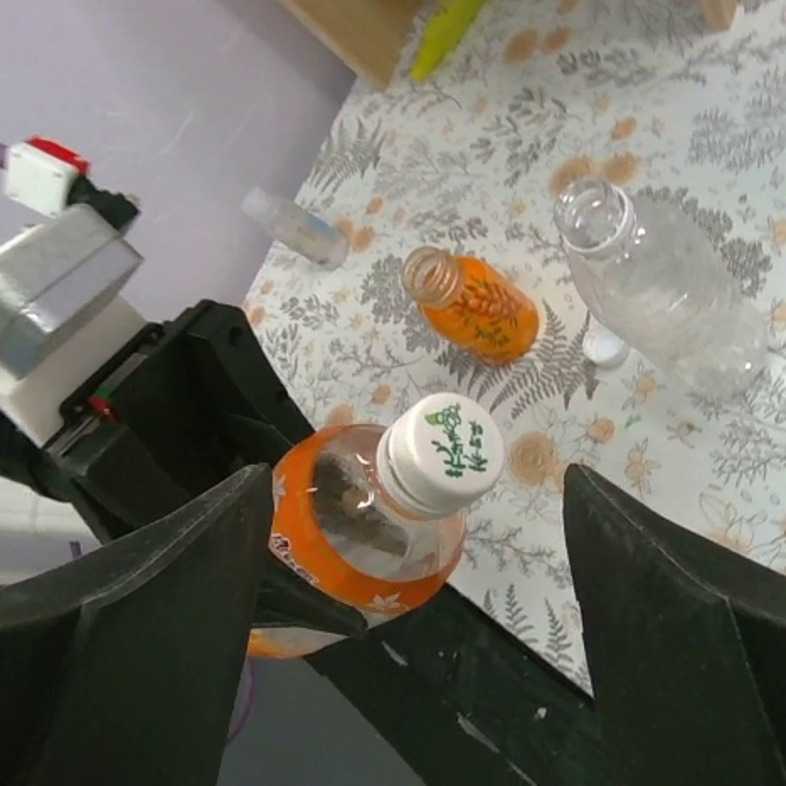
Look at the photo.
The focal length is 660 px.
(1) Taking the top-left corner as the origin, which would have the maximum y pixel coordinate, the white cap at x=443, y=450 or the slim orange bottle at x=468, y=302?
Solution: The white cap.
(2) Does the white cap at x=443, y=450 fall short of being as far from the camera as the slim orange bottle at x=468, y=302?
Solution: Yes.
(3) If a grayscale depth render shows close things white and distant things black, which would be blacker, the slim orange bottle at x=468, y=302 or the white cap at x=443, y=450?
Solution: The slim orange bottle.
